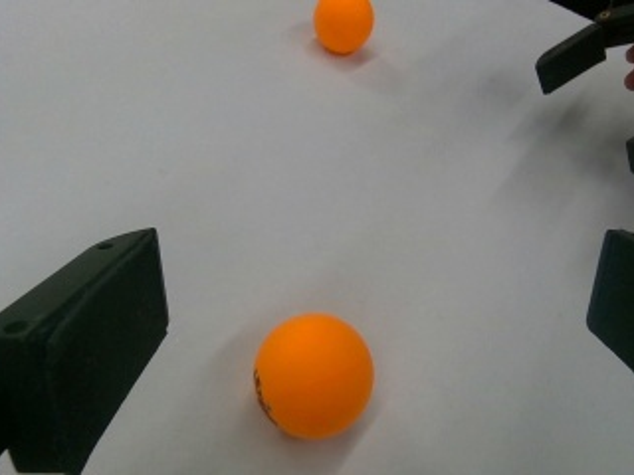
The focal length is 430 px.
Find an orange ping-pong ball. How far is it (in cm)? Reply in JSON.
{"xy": [314, 371], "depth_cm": 13.1}
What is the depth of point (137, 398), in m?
0.149
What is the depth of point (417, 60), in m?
0.310
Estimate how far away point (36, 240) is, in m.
0.176
